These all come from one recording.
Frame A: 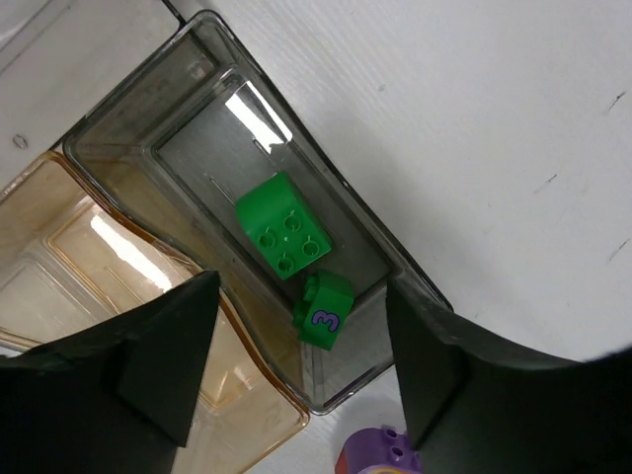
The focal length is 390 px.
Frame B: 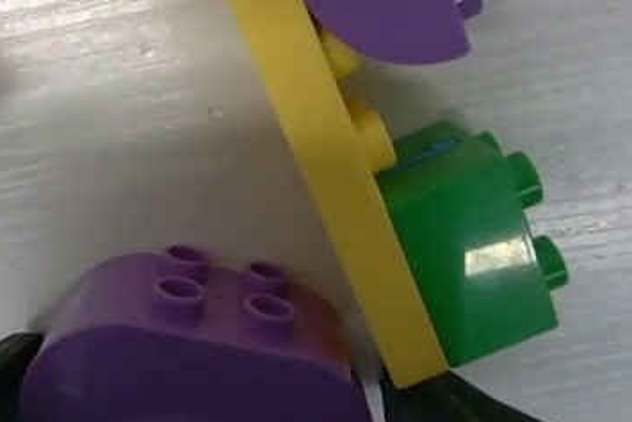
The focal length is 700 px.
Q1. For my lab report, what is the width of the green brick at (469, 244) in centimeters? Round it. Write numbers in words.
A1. Two centimetres

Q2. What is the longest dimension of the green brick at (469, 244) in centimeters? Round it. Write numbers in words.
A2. Four centimetres

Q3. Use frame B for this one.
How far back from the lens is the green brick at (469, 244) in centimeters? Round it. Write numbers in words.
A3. Eleven centimetres

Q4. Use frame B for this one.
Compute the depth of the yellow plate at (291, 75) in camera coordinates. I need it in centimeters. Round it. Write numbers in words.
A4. Ten centimetres

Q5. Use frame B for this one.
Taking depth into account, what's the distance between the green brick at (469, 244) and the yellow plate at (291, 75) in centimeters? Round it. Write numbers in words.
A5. Four centimetres

